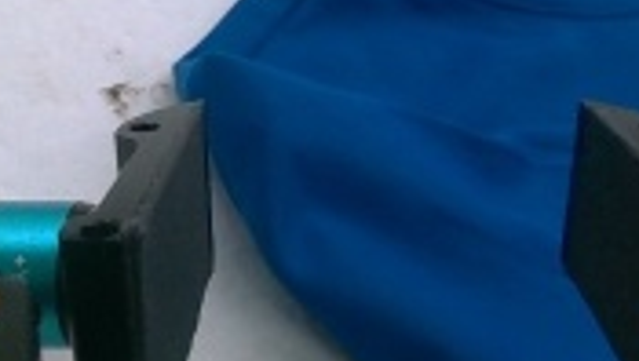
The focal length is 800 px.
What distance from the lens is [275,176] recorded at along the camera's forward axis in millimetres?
138

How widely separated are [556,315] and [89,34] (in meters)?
0.107

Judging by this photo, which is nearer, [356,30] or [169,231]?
[169,231]

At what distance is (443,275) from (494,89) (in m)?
0.053

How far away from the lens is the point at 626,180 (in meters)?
0.092

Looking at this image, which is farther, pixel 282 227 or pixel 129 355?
pixel 282 227

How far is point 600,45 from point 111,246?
0.486 ft

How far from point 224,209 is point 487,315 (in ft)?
0.166

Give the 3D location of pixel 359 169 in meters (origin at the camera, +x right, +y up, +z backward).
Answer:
(0.007, 0.002, -0.140)

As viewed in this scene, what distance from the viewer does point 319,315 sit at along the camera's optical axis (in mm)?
135

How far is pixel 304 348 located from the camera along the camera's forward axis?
135 mm

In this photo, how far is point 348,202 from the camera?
14.1cm

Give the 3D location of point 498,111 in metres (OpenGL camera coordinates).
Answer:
(0.039, 0.015, -0.171)

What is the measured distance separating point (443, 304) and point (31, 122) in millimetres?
83

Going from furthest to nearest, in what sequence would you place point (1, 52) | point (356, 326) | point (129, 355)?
point (1, 52) → point (356, 326) → point (129, 355)

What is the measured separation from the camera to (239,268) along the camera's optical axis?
0.141 metres

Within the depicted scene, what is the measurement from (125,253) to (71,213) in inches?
0.54

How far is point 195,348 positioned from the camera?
0.132 metres

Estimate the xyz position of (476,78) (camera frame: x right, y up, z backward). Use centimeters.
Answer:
(3.5, 2.3, -17.5)

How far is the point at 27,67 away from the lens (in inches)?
6.13

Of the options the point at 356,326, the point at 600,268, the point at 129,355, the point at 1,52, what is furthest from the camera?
the point at 1,52

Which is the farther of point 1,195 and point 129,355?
point 1,195

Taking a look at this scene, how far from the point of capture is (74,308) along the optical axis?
0.075m
